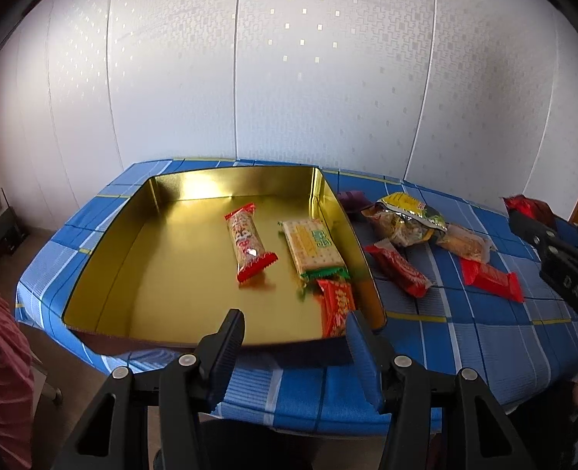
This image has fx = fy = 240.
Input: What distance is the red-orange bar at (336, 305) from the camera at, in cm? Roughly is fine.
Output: Looks like 19 cm.
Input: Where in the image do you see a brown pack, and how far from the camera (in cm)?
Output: (465, 245), 27 cm
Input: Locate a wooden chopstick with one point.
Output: This image doesn't seem to have a wooden chopstick in it.
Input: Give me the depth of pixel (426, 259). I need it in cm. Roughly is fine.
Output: It's roughly 27 cm from the lens.
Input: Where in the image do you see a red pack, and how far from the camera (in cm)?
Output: (397, 268), 24 cm
